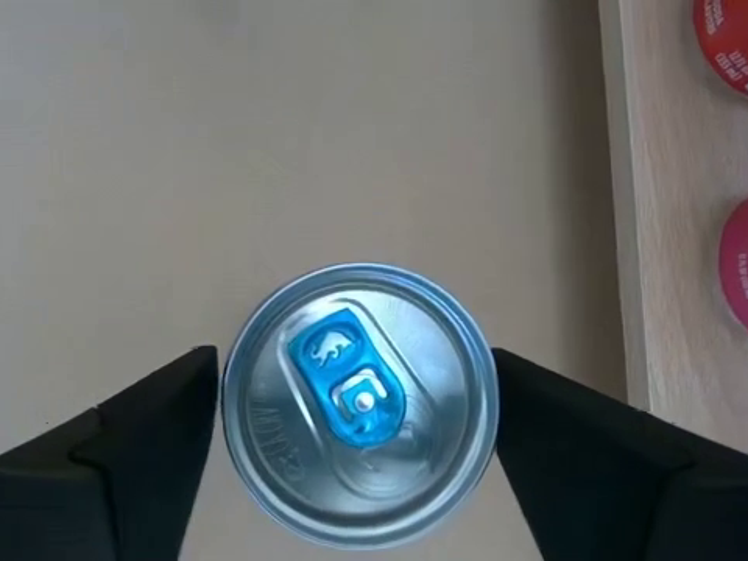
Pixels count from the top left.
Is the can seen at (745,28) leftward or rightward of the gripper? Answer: right
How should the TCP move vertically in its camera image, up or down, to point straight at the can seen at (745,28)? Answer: up
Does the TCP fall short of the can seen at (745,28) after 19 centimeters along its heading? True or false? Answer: false
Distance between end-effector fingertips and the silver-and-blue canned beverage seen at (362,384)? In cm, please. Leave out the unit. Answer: 1.7
